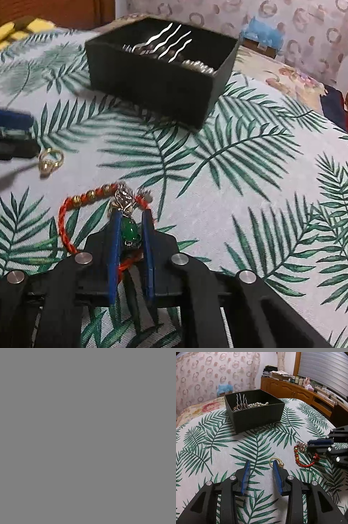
Is it the case that the spot at (277, 251) is closer to the camera than the green stone charm at (129, 230)? no
Which object, the spot at (119, 147) or the spot at (115, 293), has more distance to the camera? The spot at (119, 147) is the farther one.
Give me the depth of the spot at (105, 78). Close to 19.2 cm.
